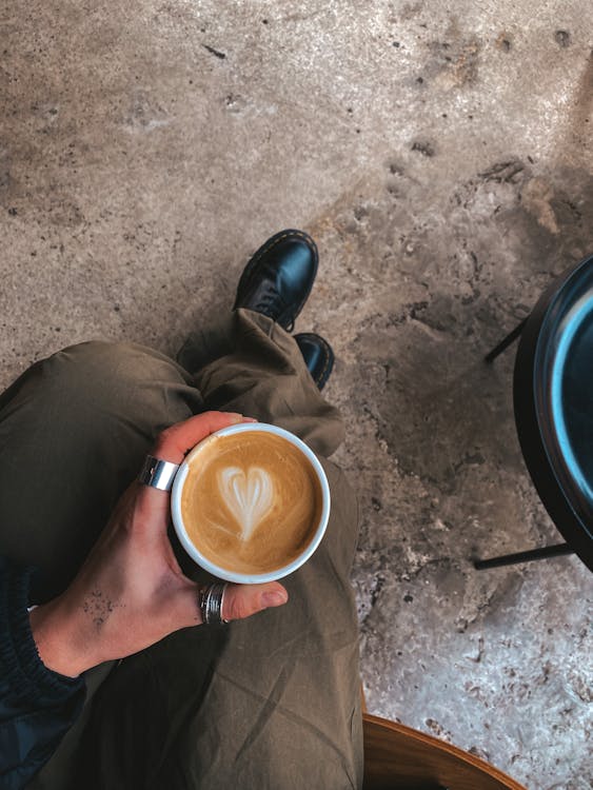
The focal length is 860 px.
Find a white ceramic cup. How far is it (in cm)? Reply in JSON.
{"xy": [217, 568], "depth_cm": 47.1}
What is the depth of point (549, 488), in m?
0.61
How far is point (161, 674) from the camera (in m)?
0.53
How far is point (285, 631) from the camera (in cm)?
54.1
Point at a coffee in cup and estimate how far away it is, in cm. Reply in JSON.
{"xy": [250, 504], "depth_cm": 49.3}
